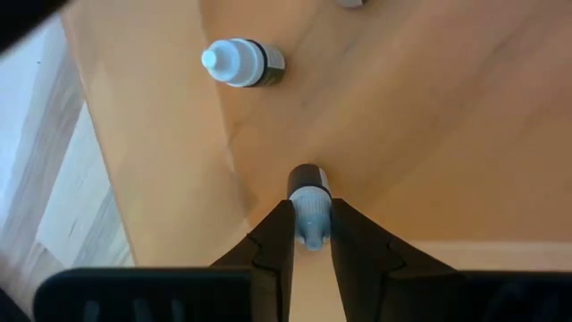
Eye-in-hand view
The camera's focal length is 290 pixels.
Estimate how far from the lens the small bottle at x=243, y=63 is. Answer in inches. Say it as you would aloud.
four inches

